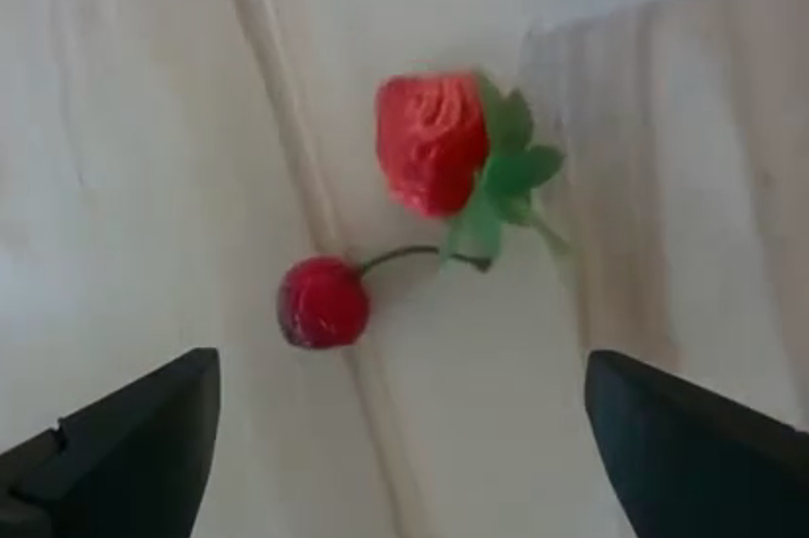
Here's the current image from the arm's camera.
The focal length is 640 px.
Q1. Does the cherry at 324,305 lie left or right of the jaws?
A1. left

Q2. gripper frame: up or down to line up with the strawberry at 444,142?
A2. up

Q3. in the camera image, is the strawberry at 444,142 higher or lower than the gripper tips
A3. higher

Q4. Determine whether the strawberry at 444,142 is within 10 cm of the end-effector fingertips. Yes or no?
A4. yes

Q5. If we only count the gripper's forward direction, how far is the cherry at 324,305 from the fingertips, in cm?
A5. 4 cm

